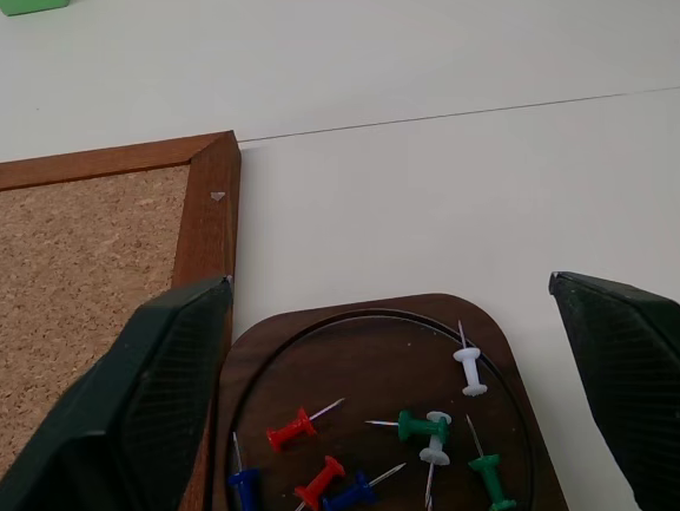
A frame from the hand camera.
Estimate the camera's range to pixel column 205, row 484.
About 131 millimetres
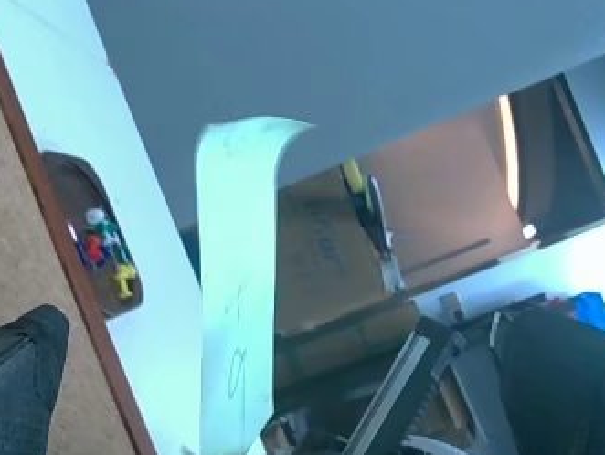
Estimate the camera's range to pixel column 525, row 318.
About 101 millimetres
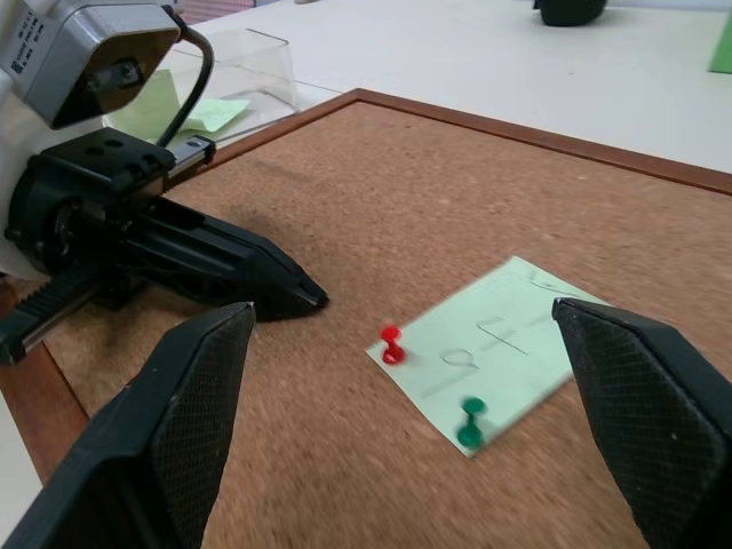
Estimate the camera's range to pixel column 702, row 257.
About 179 millimetres
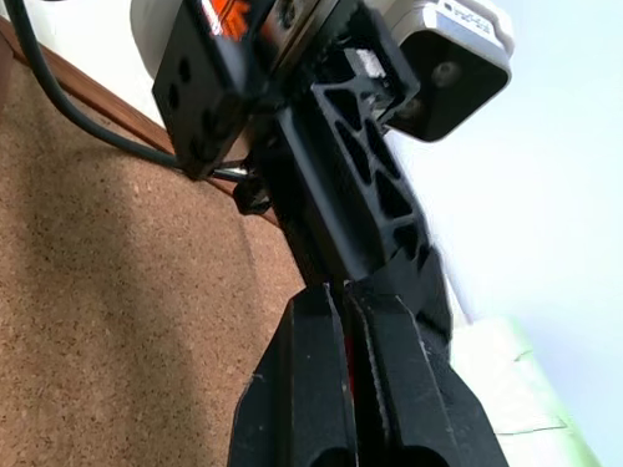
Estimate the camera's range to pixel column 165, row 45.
About 123 millimetres
